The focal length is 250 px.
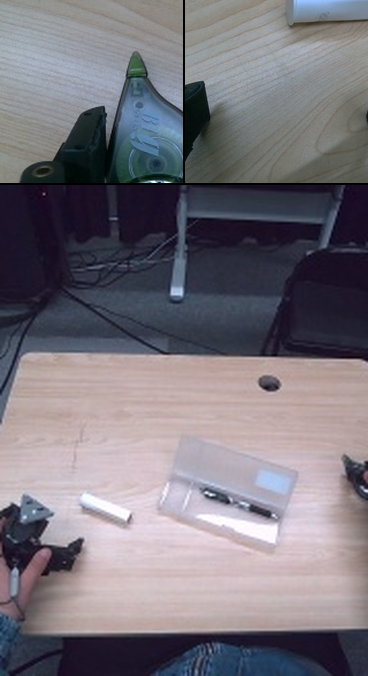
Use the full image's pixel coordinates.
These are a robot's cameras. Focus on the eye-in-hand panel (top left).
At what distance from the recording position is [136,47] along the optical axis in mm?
129

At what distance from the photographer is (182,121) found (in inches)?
3.28

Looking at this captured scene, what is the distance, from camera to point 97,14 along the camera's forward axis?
14.2 cm

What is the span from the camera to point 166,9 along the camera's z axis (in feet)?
0.450

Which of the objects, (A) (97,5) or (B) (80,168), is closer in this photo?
(B) (80,168)

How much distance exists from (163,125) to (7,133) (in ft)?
0.240

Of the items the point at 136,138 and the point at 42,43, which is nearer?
the point at 136,138

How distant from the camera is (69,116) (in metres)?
0.119

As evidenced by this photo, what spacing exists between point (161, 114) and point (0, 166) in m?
0.074

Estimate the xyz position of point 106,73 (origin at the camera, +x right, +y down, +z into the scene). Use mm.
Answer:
(8, -9, 126)

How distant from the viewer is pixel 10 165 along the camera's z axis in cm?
11.4

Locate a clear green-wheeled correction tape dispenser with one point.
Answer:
(150, 154)

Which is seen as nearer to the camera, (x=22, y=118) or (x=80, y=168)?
(x=80, y=168)

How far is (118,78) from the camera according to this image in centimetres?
12.4

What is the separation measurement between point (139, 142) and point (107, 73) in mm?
52

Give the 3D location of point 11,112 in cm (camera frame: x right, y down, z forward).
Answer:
(-3.7, 1.0, 12.4)

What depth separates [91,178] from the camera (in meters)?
0.069
